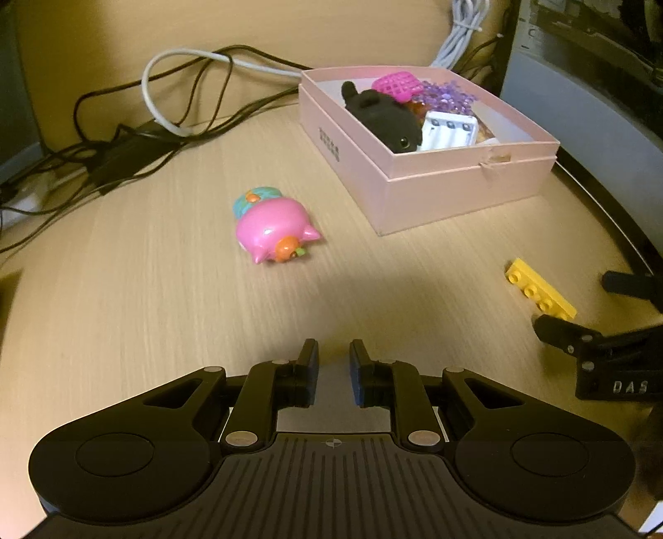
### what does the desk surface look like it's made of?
it looks like light-coloured wood or wood laminate.

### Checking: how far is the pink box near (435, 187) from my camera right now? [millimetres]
210mm

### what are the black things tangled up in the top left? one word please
cables

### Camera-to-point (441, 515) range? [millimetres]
38mm

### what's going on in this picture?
a black gripper is reaching over a light wooden desk with a pink toy, a yellow toy brick, an open box of small items and some tangled cables on it.

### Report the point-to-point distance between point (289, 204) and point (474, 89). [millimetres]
288mm

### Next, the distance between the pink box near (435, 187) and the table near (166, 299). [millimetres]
209mm

